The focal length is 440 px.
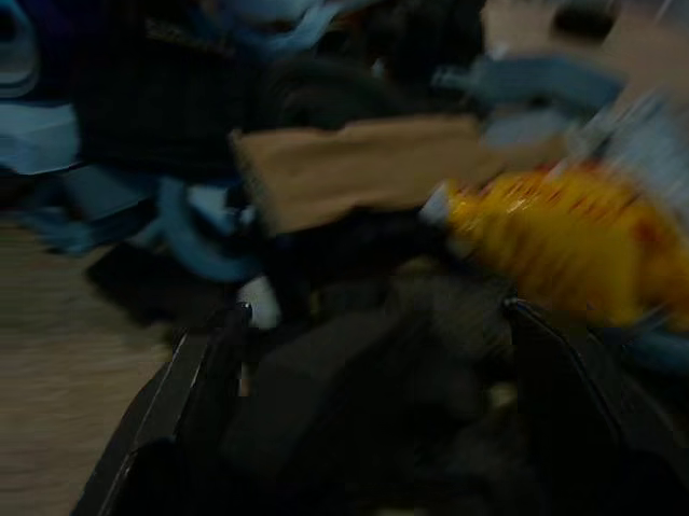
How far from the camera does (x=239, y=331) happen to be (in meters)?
0.100

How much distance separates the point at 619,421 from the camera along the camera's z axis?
0.216 feet

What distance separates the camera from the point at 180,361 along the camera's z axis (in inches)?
3.09

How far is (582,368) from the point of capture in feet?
0.244

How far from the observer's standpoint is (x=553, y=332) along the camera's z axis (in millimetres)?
85

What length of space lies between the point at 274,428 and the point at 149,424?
2.4 cm

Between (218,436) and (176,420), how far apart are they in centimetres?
1.8

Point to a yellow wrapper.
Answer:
(554, 242)

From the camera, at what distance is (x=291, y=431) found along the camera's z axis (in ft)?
0.272

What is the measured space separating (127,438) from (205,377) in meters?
0.015

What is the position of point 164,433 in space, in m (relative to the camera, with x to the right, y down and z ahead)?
(-0.027, 0.026, 0.065)

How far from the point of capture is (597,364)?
7.5 cm

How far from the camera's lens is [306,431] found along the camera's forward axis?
8.4 cm

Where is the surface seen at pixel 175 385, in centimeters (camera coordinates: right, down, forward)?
(-2.8, 2.1, 7.3)
